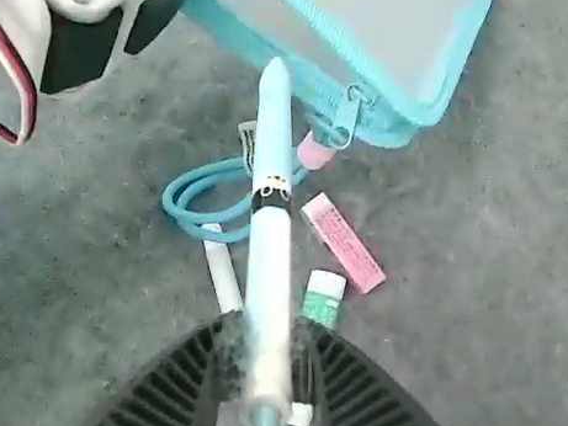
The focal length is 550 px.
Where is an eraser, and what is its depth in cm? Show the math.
Pixel: (344, 243)
Opposite edges: (310, 201), (376, 286)
Apparent size = sqrt((376 - 310)**2 + (286 - 201)**2) = 108 px
Physical size ~ 6.0 cm
Depth = focal length * physical size / apparent size = 550 * 6.0 / 108 = 30.6 cm
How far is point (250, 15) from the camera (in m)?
0.21
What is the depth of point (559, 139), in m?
0.35
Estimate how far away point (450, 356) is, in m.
0.32
